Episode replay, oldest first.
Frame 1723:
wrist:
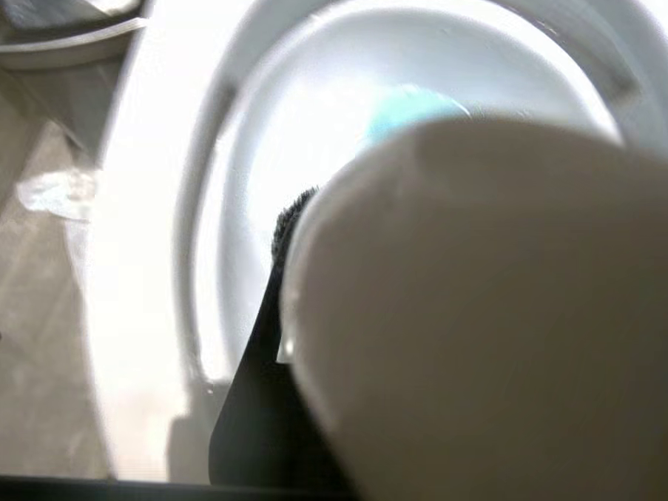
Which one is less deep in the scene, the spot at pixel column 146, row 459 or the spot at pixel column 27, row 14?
The spot at pixel column 146, row 459
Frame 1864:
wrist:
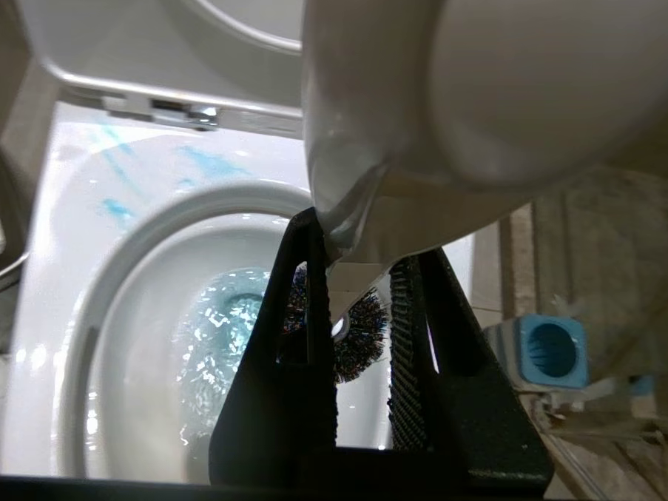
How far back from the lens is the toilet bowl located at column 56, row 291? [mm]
380 millimeters
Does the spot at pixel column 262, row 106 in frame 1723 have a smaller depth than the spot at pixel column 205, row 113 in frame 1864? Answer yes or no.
Yes
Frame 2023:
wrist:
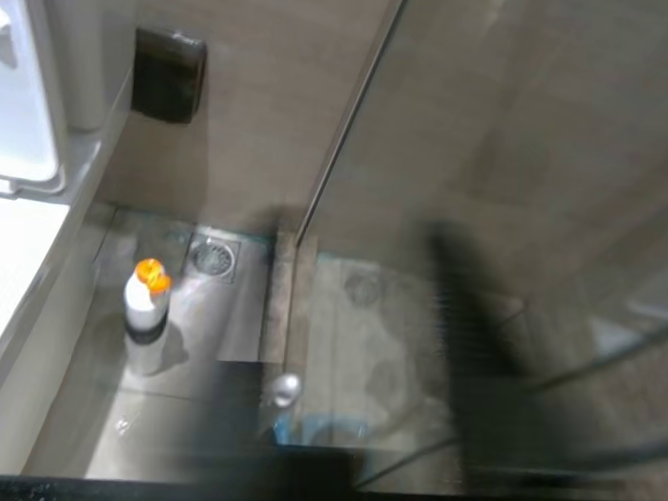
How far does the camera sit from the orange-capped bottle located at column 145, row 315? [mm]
625 millimeters
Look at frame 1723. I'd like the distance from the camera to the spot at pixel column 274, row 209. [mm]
383 millimeters
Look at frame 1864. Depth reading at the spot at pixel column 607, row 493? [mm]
796 millimeters
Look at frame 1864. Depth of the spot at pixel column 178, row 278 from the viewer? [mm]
509 millimeters
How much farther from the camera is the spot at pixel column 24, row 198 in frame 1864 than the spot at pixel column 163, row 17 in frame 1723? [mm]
258 millimeters
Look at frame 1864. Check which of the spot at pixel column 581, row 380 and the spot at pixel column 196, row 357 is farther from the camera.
The spot at pixel column 581, row 380
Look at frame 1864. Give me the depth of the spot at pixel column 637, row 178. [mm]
1062 millimeters
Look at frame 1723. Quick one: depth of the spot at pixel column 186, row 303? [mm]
269 millimeters
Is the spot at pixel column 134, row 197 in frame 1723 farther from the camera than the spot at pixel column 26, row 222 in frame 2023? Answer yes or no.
No
